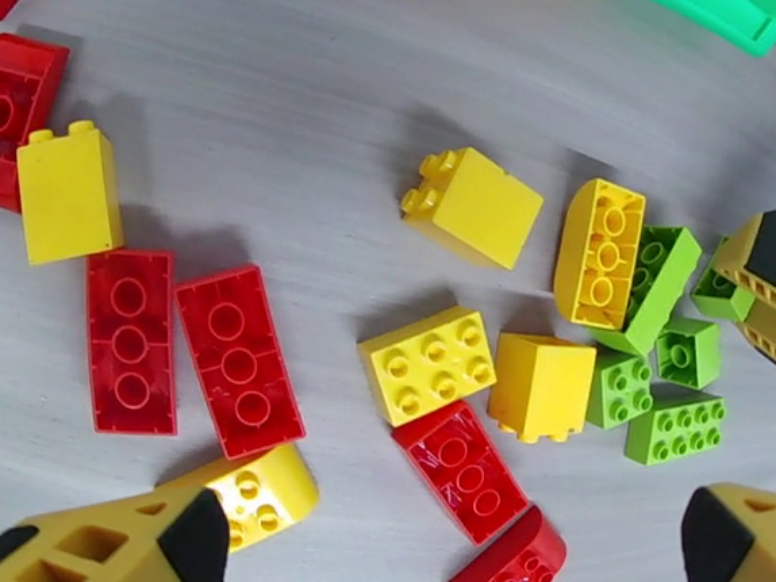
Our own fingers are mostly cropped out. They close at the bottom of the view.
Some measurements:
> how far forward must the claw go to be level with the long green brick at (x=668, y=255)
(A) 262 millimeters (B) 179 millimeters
B
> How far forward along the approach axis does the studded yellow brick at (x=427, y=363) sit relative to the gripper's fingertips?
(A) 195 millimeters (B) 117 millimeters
B
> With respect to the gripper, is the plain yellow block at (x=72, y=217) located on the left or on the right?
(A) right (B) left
B
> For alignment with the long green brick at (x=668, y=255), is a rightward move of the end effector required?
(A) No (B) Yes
B
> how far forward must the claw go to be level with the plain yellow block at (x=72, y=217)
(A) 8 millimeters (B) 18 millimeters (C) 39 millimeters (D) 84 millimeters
D
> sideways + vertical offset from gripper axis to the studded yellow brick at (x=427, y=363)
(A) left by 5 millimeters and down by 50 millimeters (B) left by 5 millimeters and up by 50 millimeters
A
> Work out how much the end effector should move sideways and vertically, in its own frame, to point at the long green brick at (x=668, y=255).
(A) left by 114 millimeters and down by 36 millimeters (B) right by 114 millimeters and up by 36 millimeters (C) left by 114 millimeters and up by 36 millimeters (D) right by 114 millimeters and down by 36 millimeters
D
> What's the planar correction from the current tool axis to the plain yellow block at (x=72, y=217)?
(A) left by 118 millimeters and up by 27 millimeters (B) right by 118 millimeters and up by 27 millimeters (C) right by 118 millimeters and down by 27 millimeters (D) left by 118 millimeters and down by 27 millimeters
A
